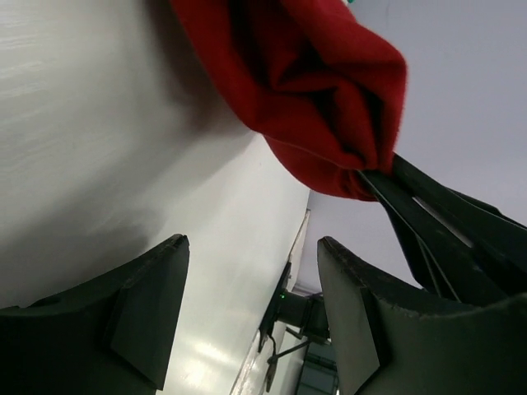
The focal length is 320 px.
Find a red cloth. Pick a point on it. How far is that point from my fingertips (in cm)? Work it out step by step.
Where the fingertips would meet: pixel (253, 237), depth: about 14.9 cm
Red cloth: pixel (314, 81), depth: about 11.1 cm
Ahead = object depth - fingertip depth = 11.1 - 14.9 = -3.8 cm
Right of the fingertips: about 2.3 cm
Down from the fingertips: about -5.8 cm
Straight-line distance = sqrt(ahead^2 + right^2 + down^2) = sqrt((-3.8)^2 + 2.3^2 + (-5.8)^2) = 7.3 cm
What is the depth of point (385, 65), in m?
0.098
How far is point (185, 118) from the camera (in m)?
0.144
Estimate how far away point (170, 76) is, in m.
0.124
